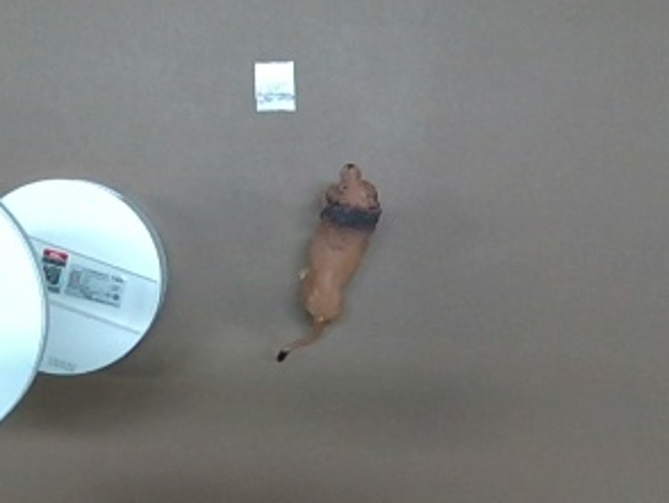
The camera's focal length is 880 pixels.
The z-distance from the camera to the lion at (335, 249) is 51.2 centimetres.
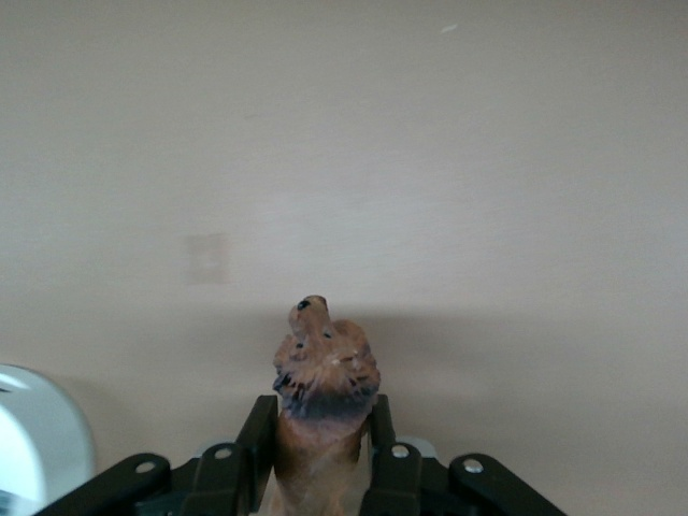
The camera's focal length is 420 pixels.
The z-distance from the camera to the lion statue at (321, 414) is 11.9 centimetres.
